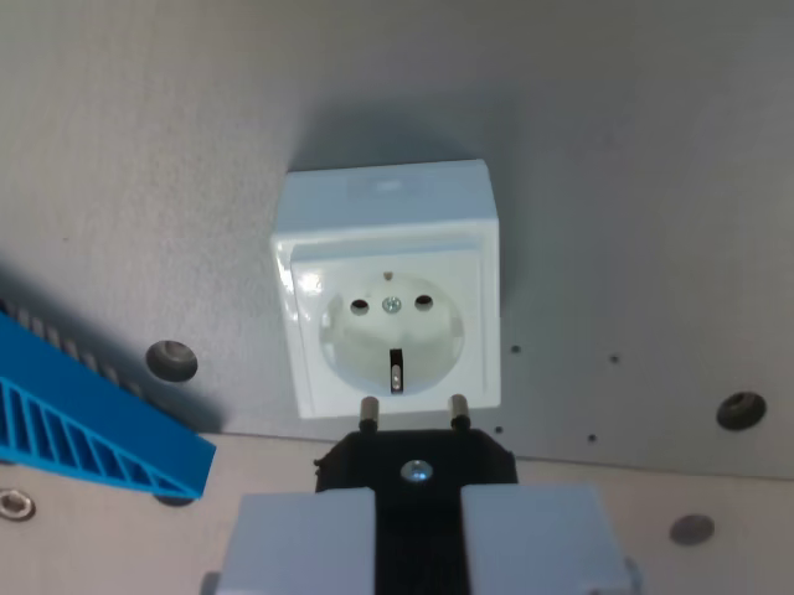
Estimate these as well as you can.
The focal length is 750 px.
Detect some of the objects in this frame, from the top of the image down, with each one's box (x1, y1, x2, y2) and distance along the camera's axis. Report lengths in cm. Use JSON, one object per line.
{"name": "white power socket", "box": [272, 160, 500, 418], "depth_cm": 20.2}
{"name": "blue plastic part", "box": [0, 315, 216, 500], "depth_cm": 24.2}

